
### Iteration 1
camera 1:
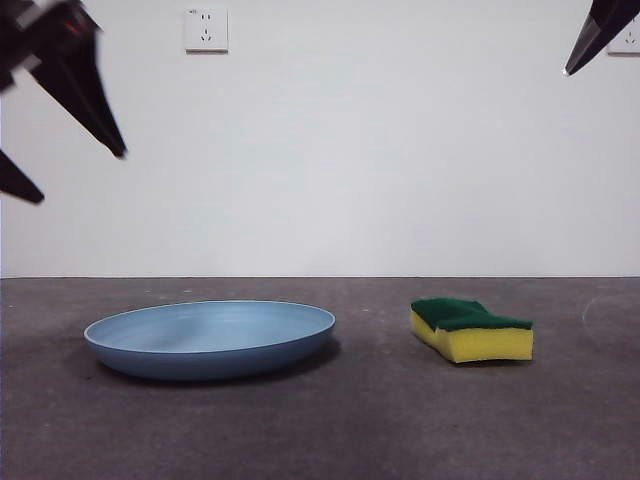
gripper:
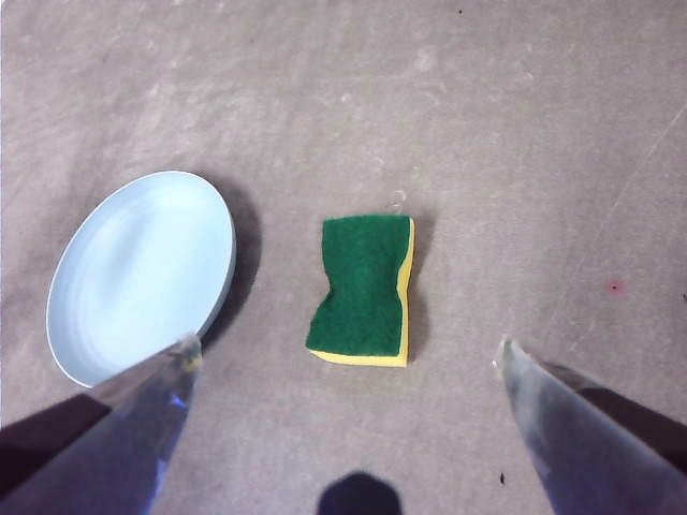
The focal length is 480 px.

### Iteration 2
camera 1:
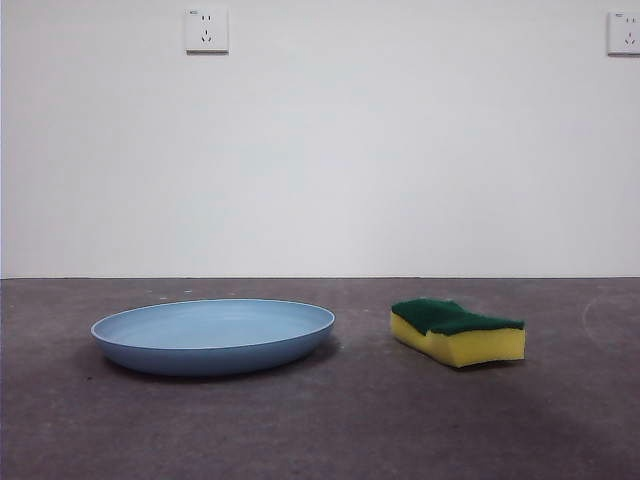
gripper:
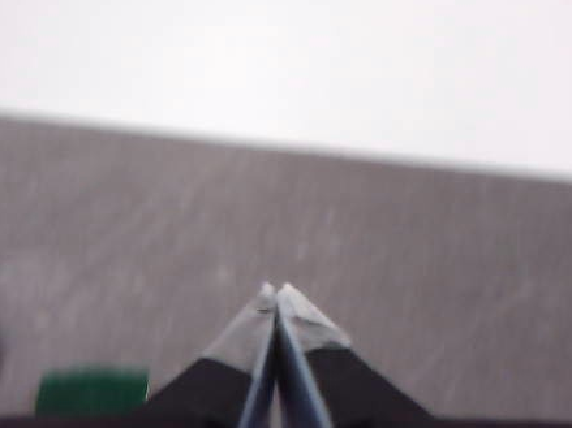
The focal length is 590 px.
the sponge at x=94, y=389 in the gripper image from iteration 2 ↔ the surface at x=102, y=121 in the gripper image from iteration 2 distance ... 58.0 cm
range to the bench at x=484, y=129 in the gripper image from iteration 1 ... 36.8 cm
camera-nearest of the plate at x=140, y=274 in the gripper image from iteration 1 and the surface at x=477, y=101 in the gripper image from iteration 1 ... The surface at x=477, y=101 in the gripper image from iteration 1
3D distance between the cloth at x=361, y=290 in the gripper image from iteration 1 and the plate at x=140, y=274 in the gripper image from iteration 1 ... 23.0 cm
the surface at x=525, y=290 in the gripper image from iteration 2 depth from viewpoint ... 53.8 cm
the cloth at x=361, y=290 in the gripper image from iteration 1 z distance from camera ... 32.4 cm
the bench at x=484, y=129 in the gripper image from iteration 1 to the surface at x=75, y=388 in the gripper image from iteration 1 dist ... 40.8 cm
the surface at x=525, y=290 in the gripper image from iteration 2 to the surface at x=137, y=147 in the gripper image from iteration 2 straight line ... 51.2 cm
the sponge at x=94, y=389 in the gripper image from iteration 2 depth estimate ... 36.8 cm
